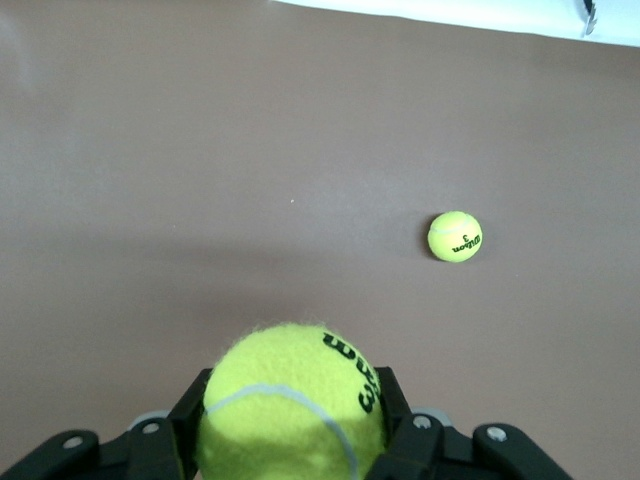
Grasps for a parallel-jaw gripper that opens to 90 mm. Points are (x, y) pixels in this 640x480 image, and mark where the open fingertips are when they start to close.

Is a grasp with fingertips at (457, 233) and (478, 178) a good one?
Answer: No

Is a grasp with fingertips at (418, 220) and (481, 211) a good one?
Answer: No

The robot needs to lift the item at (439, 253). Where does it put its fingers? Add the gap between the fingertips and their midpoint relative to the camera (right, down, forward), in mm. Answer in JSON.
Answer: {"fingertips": [[451, 269], [453, 205]], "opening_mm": 87, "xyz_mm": [176, -6, 522]}

